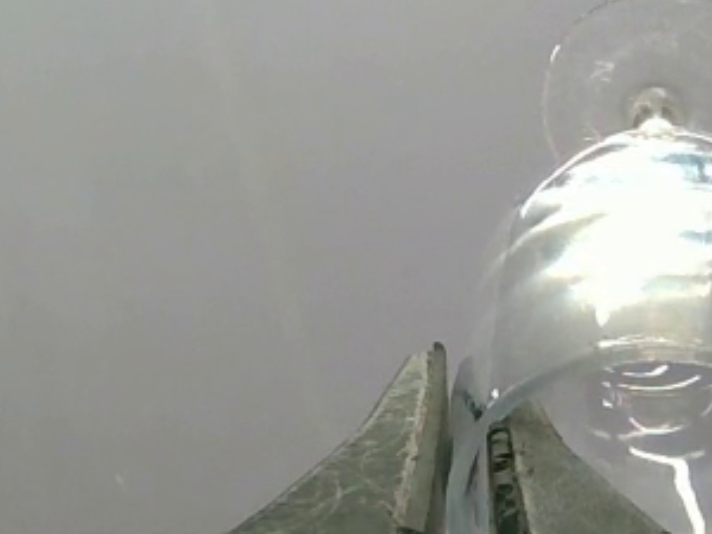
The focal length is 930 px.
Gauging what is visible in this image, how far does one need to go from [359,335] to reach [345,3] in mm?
267

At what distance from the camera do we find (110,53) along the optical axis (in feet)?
2.387

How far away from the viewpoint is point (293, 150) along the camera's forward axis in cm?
72.4

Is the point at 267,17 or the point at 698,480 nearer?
the point at 698,480

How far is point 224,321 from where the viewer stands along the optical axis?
693 mm

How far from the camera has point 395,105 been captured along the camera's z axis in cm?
73.9

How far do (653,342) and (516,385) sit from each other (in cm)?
1.9

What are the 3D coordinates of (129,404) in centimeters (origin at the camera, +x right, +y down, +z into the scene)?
(-15.6, 9.6, 67.5)

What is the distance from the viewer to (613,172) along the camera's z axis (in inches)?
5.93

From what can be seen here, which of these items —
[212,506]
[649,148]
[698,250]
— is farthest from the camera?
[212,506]

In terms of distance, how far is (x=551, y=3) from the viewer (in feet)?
2.527

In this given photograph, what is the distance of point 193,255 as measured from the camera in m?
0.701

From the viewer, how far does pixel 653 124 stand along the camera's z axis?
250 mm

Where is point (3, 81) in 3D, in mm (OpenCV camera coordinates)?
(-254, -135, 714)

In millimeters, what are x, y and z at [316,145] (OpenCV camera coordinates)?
(-28, -93, 726)

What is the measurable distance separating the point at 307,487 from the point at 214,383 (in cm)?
59.7

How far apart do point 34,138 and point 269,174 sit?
6.63 inches

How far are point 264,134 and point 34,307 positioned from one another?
0.206 m

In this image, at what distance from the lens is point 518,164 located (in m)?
0.738

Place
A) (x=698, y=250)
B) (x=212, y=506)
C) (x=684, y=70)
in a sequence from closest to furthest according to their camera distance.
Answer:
(x=698, y=250) → (x=684, y=70) → (x=212, y=506)

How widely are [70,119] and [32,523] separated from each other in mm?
286

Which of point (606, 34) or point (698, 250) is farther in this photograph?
point (606, 34)

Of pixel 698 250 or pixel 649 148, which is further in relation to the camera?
pixel 649 148
